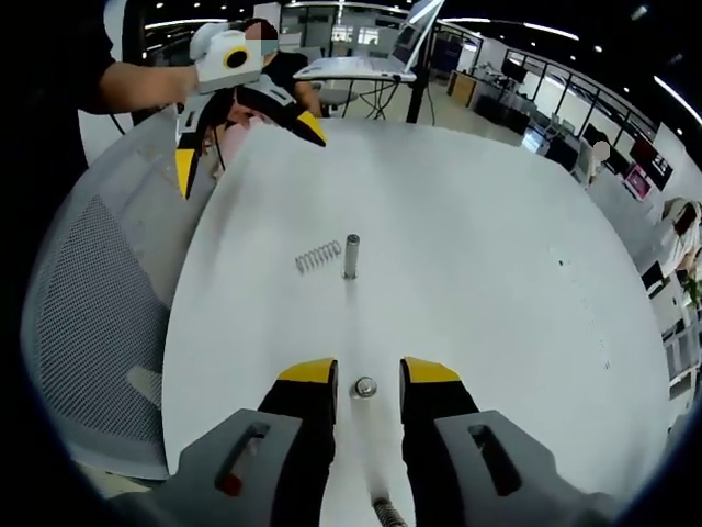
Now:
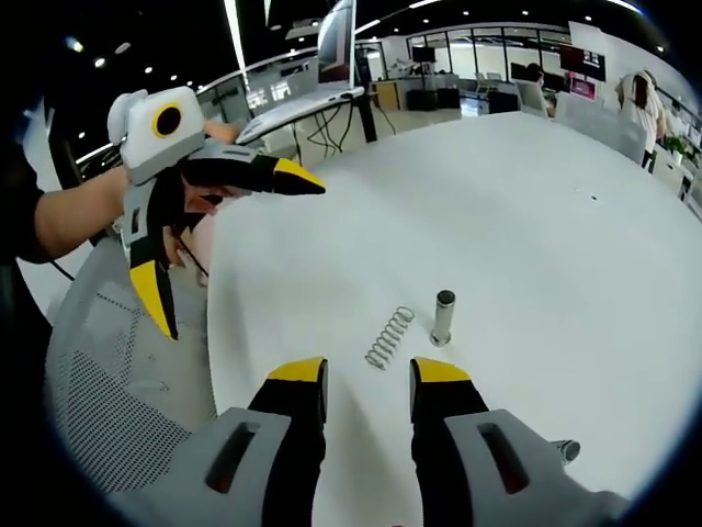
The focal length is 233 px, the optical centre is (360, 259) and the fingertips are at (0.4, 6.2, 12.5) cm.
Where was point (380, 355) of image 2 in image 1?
[305, 263]
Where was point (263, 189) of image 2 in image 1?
[286, 127]
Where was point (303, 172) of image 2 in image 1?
[318, 127]
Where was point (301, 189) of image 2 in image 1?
[311, 138]
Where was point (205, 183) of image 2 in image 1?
[249, 106]
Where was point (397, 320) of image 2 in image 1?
[329, 248]
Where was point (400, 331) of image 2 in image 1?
[327, 256]
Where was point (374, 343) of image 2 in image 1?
[306, 253]
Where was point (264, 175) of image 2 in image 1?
[290, 118]
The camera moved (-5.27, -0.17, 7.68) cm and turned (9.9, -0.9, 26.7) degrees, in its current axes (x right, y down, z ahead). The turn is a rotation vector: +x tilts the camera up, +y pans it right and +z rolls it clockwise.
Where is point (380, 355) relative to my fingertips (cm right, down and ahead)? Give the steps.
In image 1: (305, 263)
Lens distortion: small
Corrected for the turn = (305, 263) rotated by (-9.9, 0.9, -26.7) degrees = (325, 327)
Parallax in x = 325 - 380 = -55 px
Pixels from centre = 325 - 360 = -35 px
Depth = (focal length * move right - pixels from centre * move ahead) / parallax = (233 * (-5.27) - (-35) * 7.68) / (-55) = (-1227.91 - (-268.8)) / (-55) = -959.11 / (-55) = 17.4 cm
Right of the camera ≈ 1.6 cm
Down from the camera ≈ 7.6 cm
Offset = (right, down, depth) - fingertips = (1.6, 7.6, 17.4) - (0.4, 6.2, 12.5) = (1.2, 1.4, 4.9) cm
Is that point where the fingertips would close? no
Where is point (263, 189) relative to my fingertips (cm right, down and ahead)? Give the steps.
In image 1: (286, 127)
Lens distortion: too large to triangulate
Depth by eye ≈ 18.0 cm
Right of the camera ≈ -8.2 cm
Down from the camera ≈ -6.0 cm
Offset = (right, down, depth) - fingertips = (-8.2, -6.0, 18.0) - (0.4, 6.2, 12.5) = (-8.6, -12.2, 5.5) cm
Is that point where the fingertips would close? no
